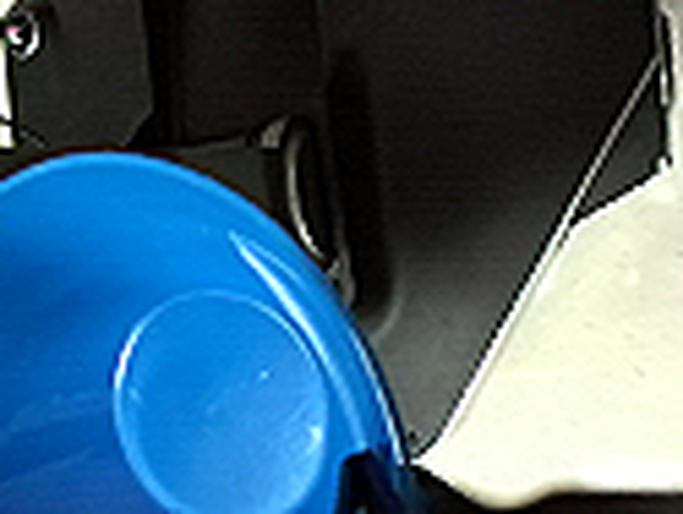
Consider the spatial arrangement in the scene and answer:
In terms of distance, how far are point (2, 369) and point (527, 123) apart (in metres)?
0.354

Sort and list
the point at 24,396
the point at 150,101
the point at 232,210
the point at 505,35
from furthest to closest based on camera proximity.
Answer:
the point at 150,101
the point at 505,35
the point at 24,396
the point at 232,210

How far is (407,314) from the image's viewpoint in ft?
1.341

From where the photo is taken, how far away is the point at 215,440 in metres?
0.179

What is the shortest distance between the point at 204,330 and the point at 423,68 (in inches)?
11.63

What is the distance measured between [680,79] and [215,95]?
0.514 m

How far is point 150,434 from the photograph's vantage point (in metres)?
0.186

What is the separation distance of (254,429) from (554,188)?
0.948 feet

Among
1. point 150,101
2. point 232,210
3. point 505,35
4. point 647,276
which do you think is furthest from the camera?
point 647,276

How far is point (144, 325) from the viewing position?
189 mm

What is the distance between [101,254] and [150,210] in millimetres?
34

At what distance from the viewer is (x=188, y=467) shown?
181 millimetres

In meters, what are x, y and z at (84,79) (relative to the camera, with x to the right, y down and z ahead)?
(-0.286, -0.198, 0.530)

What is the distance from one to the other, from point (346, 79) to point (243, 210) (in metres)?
0.307

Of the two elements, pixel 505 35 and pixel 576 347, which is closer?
pixel 505 35

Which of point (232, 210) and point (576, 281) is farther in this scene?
point (576, 281)

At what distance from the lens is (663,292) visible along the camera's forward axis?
62.4 centimetres

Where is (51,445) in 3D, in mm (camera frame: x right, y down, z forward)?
(-108, 71, 177)

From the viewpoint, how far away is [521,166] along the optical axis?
37.3 cm

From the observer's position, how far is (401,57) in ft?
1.293

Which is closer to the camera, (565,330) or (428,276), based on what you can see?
(428,276)

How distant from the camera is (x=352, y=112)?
0.407m

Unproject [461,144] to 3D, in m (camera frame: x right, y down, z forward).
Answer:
(0.091, -0.086, 0.384)
